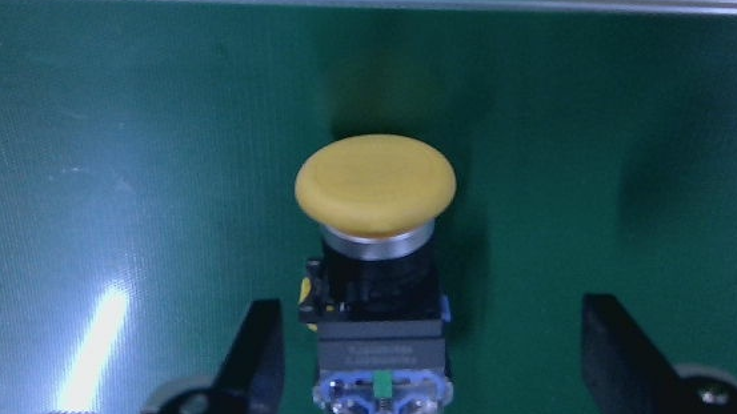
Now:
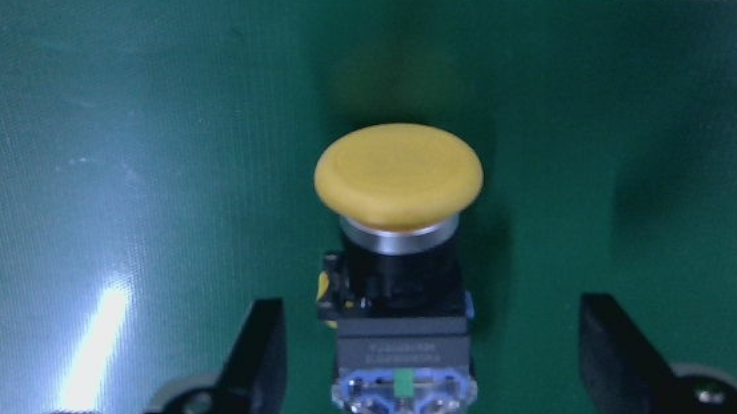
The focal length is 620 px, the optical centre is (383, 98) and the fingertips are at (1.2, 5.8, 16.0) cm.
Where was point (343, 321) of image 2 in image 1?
[323, 324]
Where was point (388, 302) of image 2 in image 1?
[366, 306]
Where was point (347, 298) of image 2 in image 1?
[327, 303]
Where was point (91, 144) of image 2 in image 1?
[82, 154]
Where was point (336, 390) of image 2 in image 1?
[317, 391]
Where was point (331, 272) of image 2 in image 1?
[313, 277]
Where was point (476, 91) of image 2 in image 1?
[458, 103]
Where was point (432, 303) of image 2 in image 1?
[408, 306]
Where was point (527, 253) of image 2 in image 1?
[504, 258]
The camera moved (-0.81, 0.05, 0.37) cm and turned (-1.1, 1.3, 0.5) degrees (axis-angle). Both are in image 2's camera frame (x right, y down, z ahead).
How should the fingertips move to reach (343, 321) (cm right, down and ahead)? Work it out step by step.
Match in image 1: (323, 324)
Lens distortion: small
Corrected for the turn = (323, 324) rotated by (1.1, -1.3, -0.5) degrees = (311, 312)
Disparity in x = 311 - 343 = -32 px
Pixels from centre = 311 - 383 = -72 px
Depth = (focal length * move right - pixels from centre * move ahead) / disparity = (620 * (-0.81) - (-72) * 0.37) / (-32) = (-502.2 - (-26.64)) / (-32) = -475.56 / (-32) = 14.9 cm
Right of the camera = (x - centre x) * depth / focal length = (343 - 383) * 14.9 / 620 = -1.0 cm
Down from the camera = (y - centre y) * depth / focal length = (321 - 98) * 14.9 / 620 = 5.4 cm
From the fingertips = (right, down, depth) - fingertips = (-1.0, 5.4, 14.9) - (1.2, 5.8, 16.0) = (-2.2, -0.4, -1.1) cm
Between the fingers? maybe
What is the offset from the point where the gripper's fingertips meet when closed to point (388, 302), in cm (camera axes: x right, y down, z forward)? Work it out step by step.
Match in image 1: (366, 306)
Lens distortion: small
Corrected for the turn = (366, 306) rotated by (1.1, -1.3, -0.5) degrees = (354, 293)
Disparity in x = 354 - 388 = -34 px
Pixels from centre = 354 - 383 = -29 px
Depth = (focal length * move right - pixels from centre * move ahead) / disparity = (620 * (-0.81) - (-29) * 0.37) / (-34) = (-502.2 - (-10.73)) / (-34) = -491.47 / (-34) = 14.5 cm
Right of the camera = (x - centre x) * depth / focal length = (388 - 383) * 14.5 / 620 = 0.1 cm
Down from the camera = (y - centre y) * depth / focal length = (302 - 98) * 14.5 / 620 = 4.8 cm
From the fingertips = (right, down, depth) - fingertips = (0.1, 4.8, 14.5) - (1.2, 5.8, 16.0) = (-1.1, -1.0, -1.5) cm
Between the fingers? maybe
